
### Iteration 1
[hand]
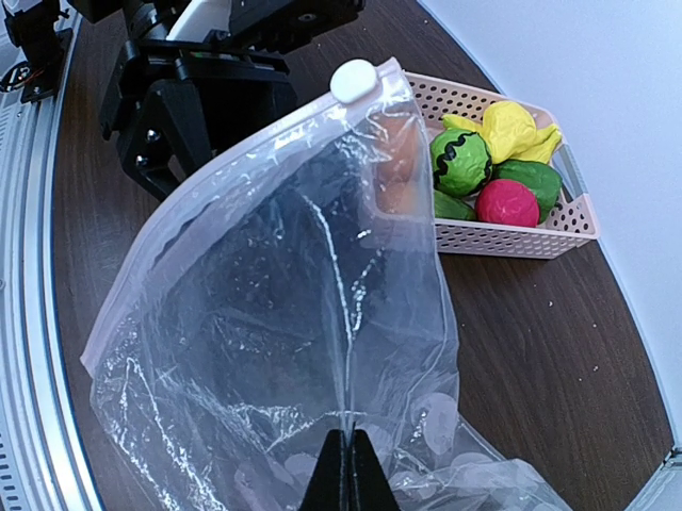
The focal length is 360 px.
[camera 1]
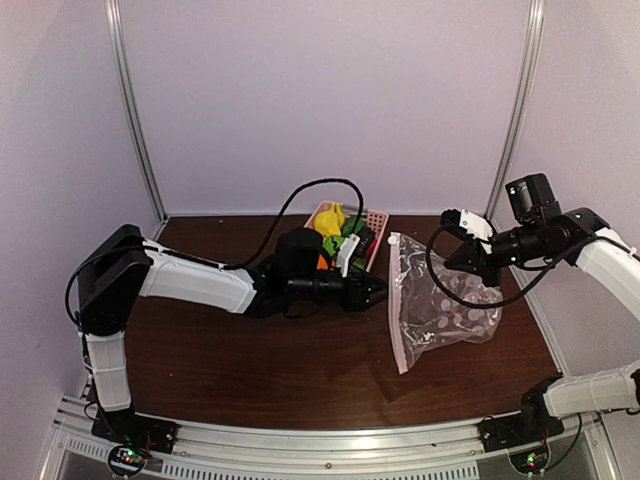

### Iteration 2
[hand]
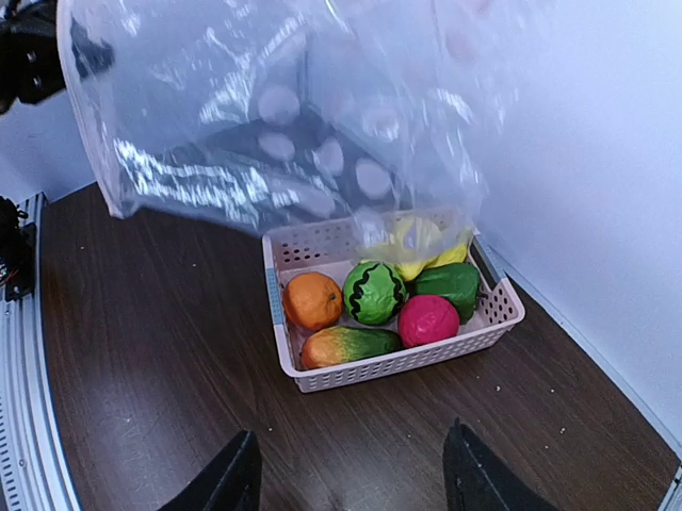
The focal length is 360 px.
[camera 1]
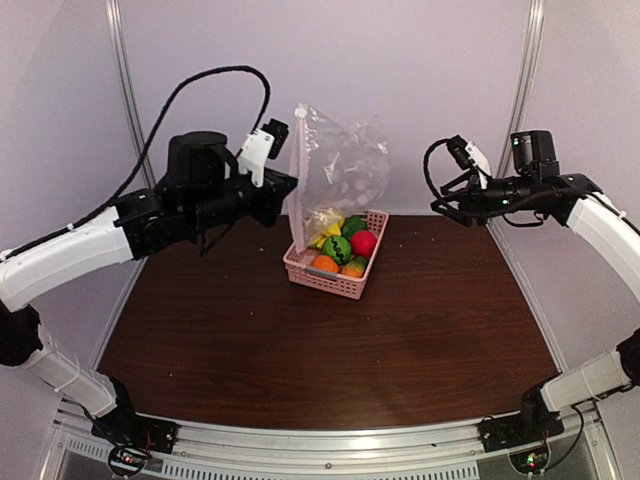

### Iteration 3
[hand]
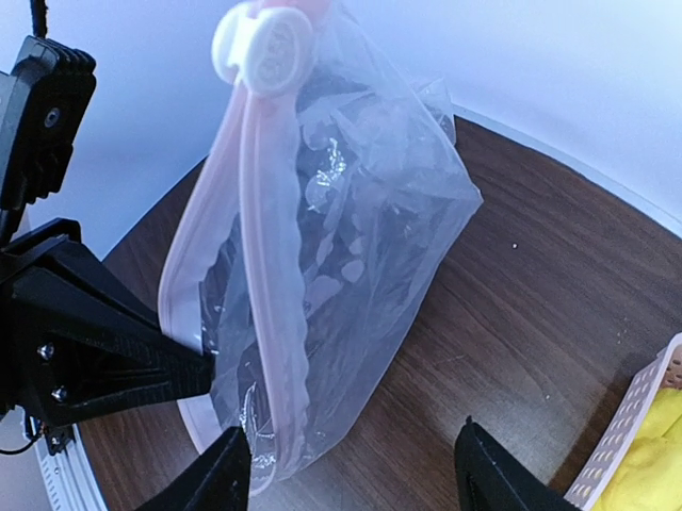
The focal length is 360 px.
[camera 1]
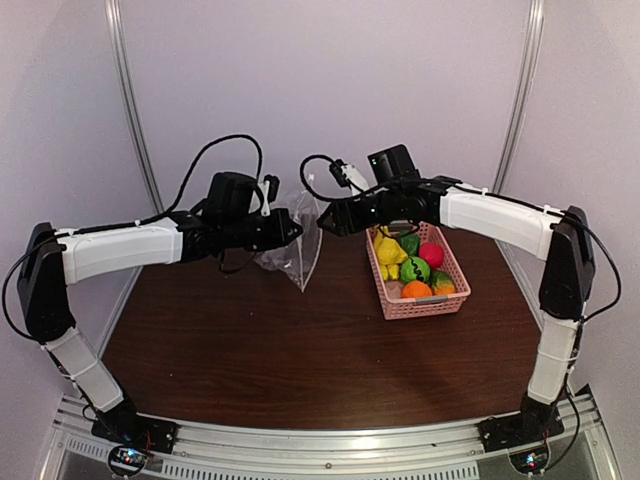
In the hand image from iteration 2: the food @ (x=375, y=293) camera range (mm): 425
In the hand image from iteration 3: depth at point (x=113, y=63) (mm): 429
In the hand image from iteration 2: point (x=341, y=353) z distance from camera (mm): 393
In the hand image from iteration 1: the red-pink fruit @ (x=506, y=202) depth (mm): 359
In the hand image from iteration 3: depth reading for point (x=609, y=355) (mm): 259
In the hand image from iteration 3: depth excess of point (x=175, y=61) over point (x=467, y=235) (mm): 135
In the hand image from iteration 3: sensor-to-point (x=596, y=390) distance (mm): 248
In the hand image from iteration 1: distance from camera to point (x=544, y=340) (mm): 378
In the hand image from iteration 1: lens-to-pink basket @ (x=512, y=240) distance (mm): 360
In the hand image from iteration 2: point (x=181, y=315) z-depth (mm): 470
